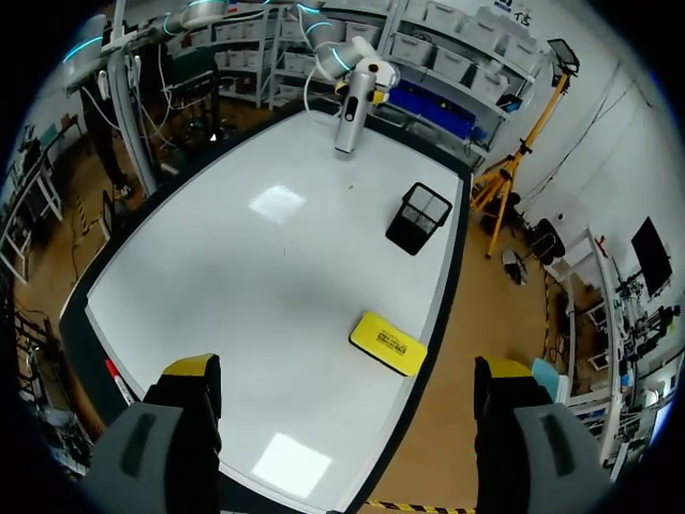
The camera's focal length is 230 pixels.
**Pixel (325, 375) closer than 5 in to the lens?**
No.

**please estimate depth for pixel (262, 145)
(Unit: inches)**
I'd say 20.4 in.

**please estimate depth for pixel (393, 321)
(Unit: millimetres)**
The depth is 335 mm.

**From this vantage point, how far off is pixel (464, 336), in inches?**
About 46.9 in from the camera.

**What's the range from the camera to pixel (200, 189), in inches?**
16.0 in from the camera.

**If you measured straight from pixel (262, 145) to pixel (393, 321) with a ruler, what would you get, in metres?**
Looks like 0.523 m.

